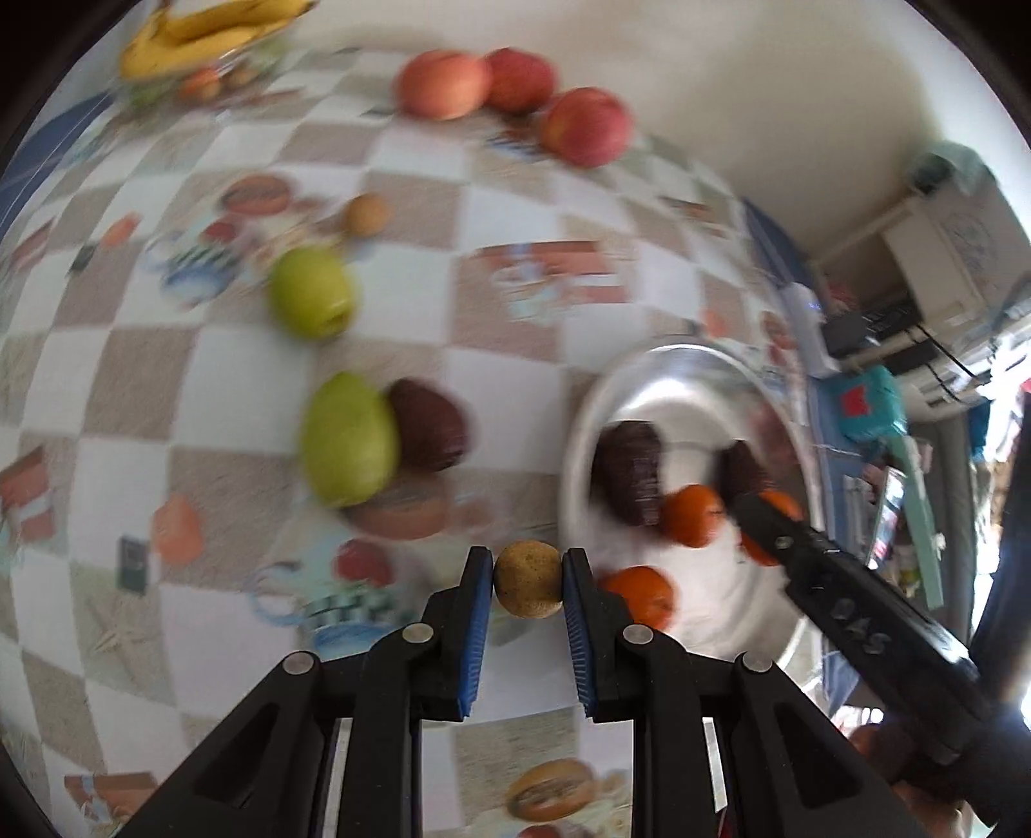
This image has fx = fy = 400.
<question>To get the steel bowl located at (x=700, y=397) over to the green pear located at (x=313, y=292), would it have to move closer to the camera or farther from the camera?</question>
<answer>Closer.</answer>
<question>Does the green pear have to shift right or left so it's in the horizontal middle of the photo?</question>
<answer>Right.</answer>
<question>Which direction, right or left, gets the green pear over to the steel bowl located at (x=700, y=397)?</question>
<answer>Right.</answer>
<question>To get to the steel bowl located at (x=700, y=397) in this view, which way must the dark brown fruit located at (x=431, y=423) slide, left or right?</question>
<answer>Right.</answer>
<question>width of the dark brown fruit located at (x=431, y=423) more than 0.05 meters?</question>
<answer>No.</answer>
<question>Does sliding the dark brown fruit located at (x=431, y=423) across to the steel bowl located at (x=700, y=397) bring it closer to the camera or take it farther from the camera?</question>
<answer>Farther.</answer>
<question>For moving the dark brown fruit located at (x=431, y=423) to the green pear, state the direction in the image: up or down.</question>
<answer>Up.</answer>
